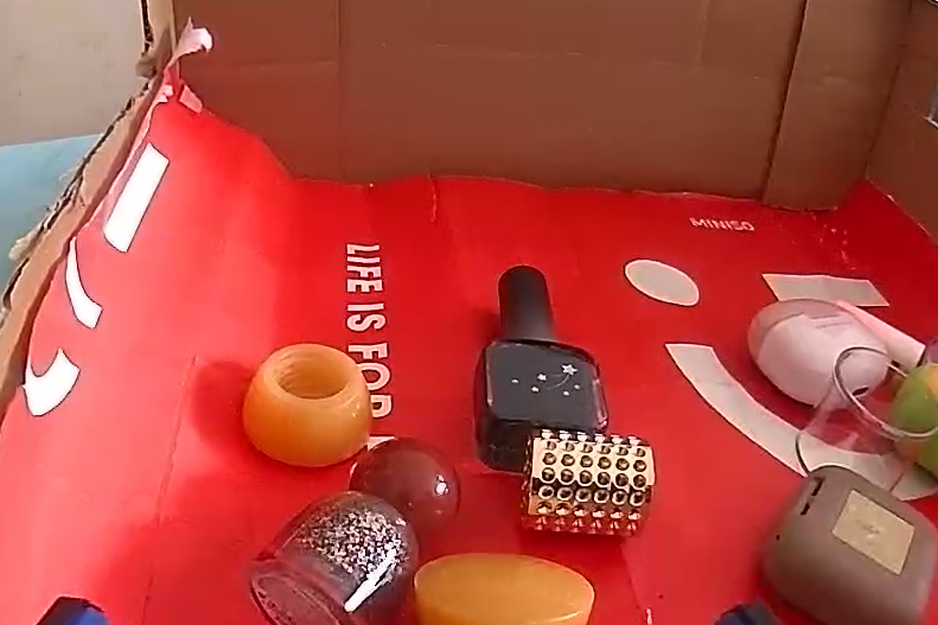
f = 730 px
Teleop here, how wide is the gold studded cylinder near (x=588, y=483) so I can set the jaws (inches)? 1.2 inches.
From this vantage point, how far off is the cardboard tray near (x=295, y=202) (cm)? 30.2 centimeters.
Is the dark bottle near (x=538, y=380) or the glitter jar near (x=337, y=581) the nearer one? The glitter jar.
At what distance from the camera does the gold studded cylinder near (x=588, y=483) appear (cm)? 16.9 centimeters.
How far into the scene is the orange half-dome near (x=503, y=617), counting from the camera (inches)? 5.5 inches.
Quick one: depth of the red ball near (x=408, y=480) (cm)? 16.8 centimeters.
